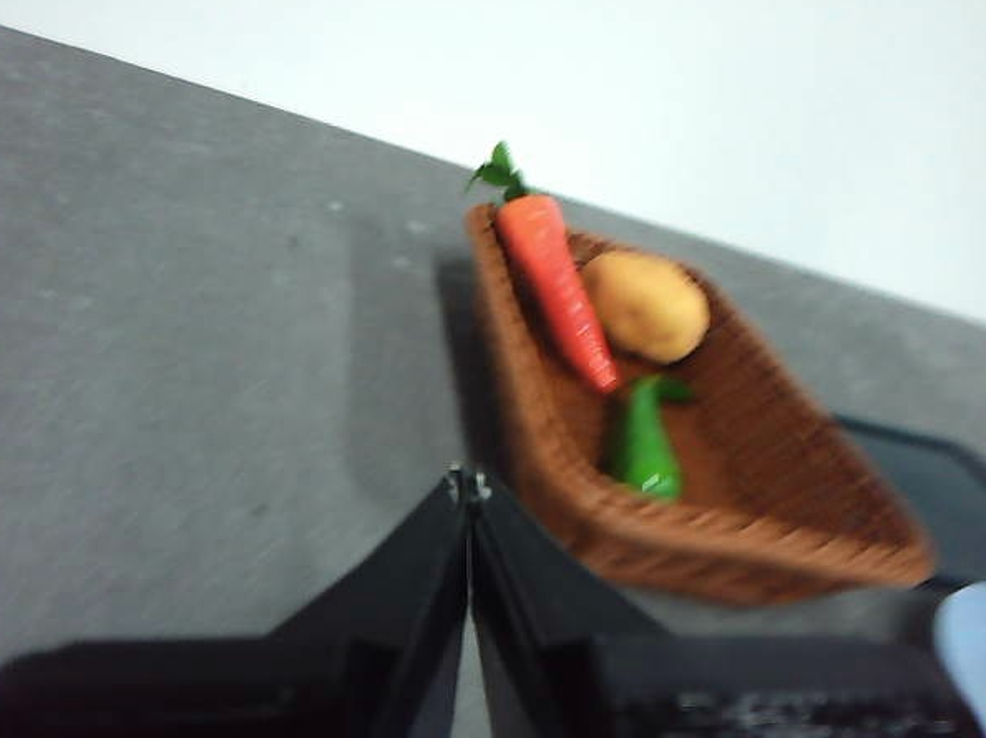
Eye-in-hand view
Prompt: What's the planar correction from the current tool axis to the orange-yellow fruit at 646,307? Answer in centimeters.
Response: Move 11.2 cm right and 7.5 cm down.

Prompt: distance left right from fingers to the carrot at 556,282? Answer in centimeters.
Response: I'd say 5.3 cm right.

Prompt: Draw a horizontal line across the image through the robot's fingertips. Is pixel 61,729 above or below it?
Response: In the image, pixel 61,729 is below the robot's fingertips.

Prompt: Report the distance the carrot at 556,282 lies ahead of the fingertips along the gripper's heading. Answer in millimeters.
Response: Estimated 326 mm.

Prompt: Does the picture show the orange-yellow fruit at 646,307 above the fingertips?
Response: Yes.

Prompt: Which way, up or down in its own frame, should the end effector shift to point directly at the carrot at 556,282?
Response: It's down.

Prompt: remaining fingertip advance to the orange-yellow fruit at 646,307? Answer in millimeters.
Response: Approximately 340 mm.

